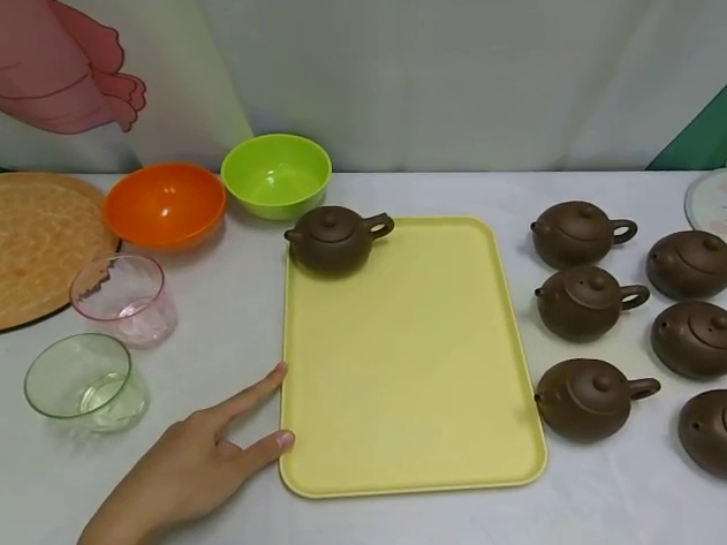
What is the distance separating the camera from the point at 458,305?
52.1 cm

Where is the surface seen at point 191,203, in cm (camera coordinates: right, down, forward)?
(-17.6, -7.7, 55.9)

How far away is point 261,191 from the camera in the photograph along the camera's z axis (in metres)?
0.60

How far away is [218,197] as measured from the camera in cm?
56.1

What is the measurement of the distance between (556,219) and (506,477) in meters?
0.27

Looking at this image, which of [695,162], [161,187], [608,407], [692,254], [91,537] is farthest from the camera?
[695,162]

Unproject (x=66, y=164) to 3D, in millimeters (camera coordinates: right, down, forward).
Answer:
(-337, -135, 631)

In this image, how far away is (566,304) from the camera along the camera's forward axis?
47.5 centimetres

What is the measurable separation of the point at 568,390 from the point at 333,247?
0.25m

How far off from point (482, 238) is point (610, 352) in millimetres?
181

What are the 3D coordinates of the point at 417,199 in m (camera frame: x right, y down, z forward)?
(0.062, -0.093, 0.619)

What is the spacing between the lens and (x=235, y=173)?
58.8 cm

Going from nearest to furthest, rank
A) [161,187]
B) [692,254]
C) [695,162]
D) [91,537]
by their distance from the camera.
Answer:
[91,537] < [692,254] < [161,187] < [695,162]

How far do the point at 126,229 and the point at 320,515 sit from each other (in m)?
0.35

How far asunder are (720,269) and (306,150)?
44.0 centimetres

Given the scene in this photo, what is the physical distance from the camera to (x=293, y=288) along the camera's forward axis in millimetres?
535

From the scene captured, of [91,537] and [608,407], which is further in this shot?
[608,407]

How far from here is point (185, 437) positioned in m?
0.39

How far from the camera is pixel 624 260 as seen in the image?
1.866ft

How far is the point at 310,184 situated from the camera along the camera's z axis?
1.950 feet

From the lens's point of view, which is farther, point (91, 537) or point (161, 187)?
point (161, 187)

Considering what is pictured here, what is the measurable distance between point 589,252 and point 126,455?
0.47m
